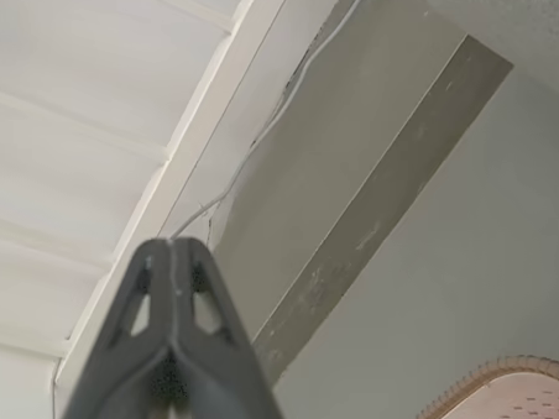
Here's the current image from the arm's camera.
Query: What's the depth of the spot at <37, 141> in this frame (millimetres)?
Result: about 966 millimetres
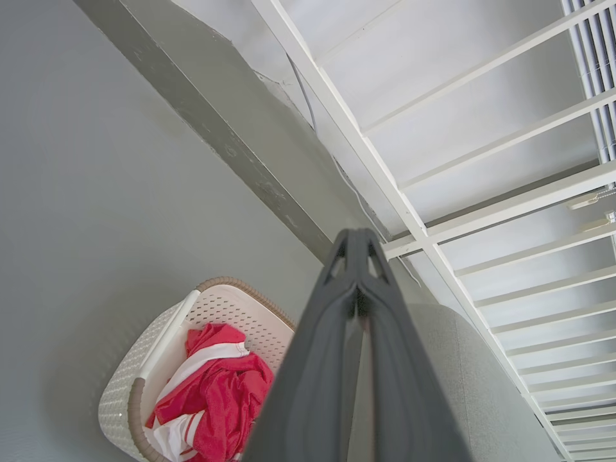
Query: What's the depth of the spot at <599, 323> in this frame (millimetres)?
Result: about 1038 millimetres
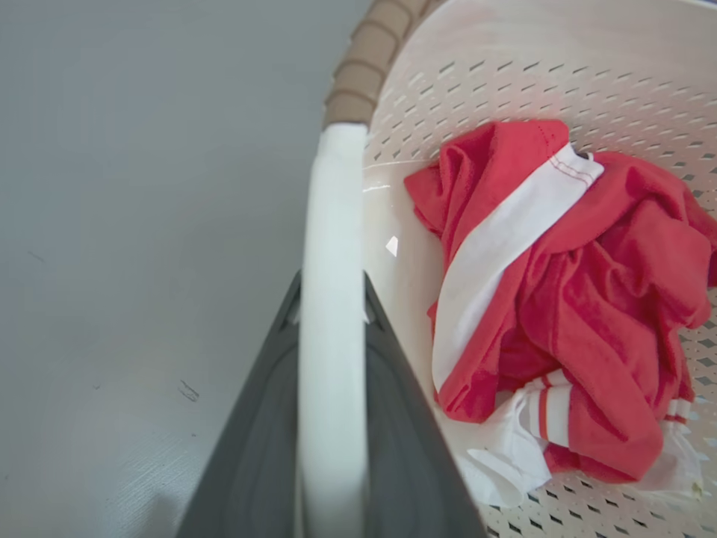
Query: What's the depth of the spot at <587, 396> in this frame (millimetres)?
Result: about 174 millimetres
